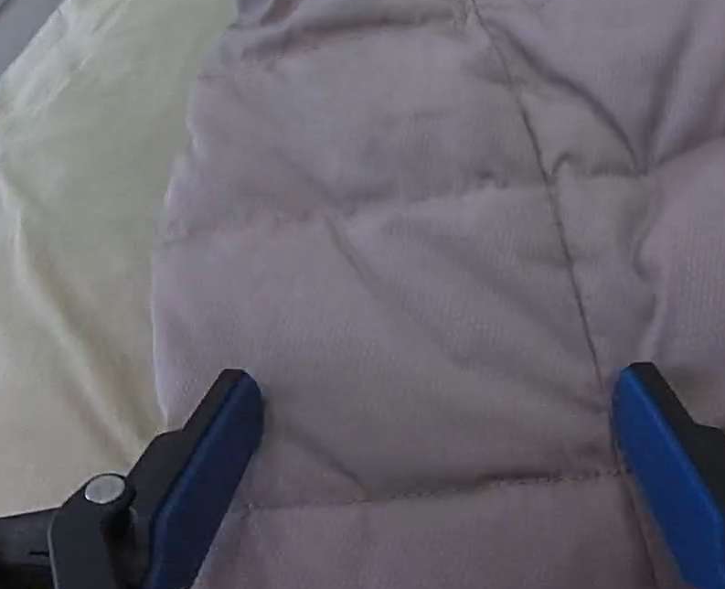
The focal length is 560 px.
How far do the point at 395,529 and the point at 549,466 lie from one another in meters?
0.03

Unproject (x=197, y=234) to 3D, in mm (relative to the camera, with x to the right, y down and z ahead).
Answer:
(-48, -16, 156)

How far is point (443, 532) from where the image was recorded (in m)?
0.10

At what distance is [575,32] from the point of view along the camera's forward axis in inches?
5.56

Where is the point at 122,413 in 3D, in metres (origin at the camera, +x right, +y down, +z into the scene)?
(-0.091, 0.047, 0.197)

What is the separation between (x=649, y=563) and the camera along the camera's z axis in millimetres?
87

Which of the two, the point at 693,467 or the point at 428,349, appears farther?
the point at 428,349

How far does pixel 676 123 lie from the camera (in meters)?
0.12

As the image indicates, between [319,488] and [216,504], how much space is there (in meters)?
0.03

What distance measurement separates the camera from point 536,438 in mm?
104

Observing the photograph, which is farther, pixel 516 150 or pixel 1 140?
pixel 1 140

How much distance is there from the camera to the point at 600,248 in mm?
118

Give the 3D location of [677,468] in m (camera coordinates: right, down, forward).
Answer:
(0.048, 0.029, 0.075)

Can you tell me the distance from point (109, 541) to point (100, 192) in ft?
0.83

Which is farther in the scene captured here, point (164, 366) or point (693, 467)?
point (164, 366)

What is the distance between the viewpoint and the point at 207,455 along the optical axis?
93 millimetres

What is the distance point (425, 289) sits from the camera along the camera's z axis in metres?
0.12

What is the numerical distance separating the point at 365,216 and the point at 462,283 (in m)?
0.03

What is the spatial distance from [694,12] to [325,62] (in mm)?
117

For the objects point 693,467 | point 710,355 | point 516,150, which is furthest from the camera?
point 516,150

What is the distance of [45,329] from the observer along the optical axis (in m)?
0.24

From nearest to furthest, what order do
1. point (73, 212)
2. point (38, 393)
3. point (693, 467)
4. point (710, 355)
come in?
point (693, 467)
point (710, 355)
point (38, 393)
point (73, 212)

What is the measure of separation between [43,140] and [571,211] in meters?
0.37
